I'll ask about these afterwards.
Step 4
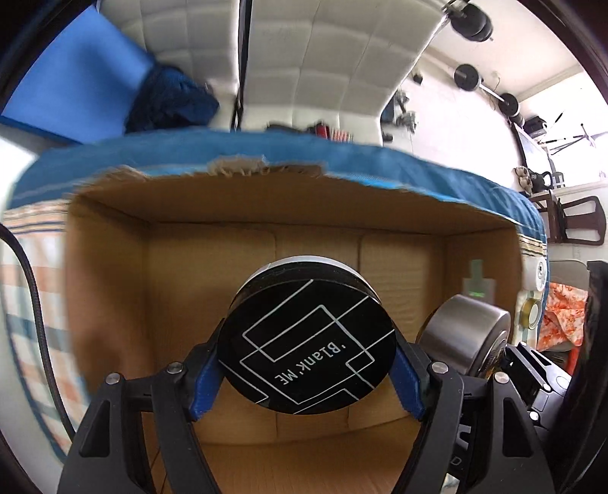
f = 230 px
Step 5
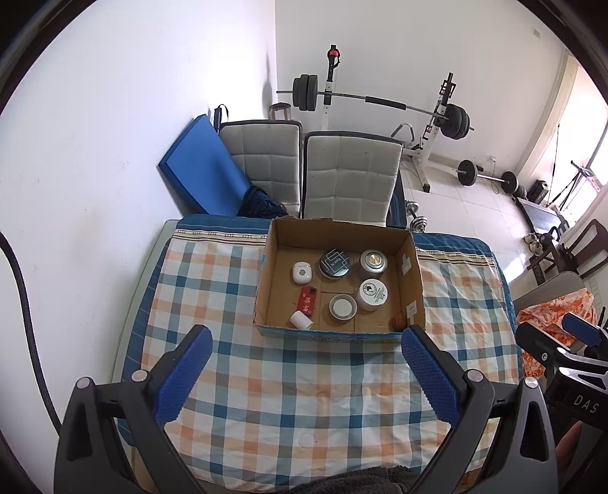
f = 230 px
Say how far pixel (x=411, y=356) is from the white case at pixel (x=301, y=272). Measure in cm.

approximately 45.9 centimetres

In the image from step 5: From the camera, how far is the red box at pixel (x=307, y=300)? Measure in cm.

approximately 53.1 centimetres

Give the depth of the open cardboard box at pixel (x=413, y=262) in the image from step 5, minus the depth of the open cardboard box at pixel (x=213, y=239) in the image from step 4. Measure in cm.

31.5 centimetres

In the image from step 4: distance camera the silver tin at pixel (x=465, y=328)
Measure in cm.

approximately 11.2 centimetres

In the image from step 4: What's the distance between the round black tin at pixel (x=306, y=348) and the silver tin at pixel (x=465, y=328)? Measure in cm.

approximately 9.9 centimetres

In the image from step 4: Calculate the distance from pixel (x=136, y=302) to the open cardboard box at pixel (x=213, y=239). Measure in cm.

approximately 8.8 centimetres

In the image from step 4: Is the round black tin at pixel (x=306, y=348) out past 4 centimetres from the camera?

yes

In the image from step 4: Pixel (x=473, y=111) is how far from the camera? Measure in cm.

approximately 132.0 centimetres

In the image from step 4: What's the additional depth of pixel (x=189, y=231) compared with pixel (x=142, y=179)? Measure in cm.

approximately 10.4 centimetres

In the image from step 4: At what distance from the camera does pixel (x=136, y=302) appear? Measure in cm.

approximately 15.1 centimetres

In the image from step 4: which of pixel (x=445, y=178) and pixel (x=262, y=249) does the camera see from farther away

pixel (x=445, y=178)

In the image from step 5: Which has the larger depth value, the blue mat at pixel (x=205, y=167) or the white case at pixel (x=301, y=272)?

the blue mat

